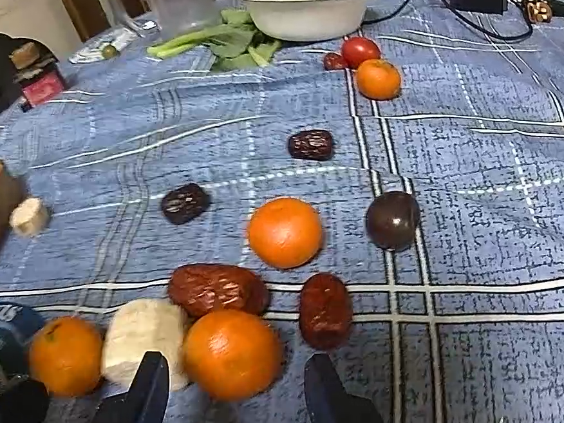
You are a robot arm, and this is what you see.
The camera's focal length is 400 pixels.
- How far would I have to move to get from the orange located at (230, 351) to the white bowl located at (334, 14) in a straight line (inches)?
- About 12.6 in.
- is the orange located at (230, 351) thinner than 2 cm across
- No.
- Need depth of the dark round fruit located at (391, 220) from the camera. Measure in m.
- About 0.162 m.
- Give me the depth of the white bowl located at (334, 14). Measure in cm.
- About 30.2 cm.
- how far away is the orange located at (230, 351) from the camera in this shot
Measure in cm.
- About 13.1 cm.
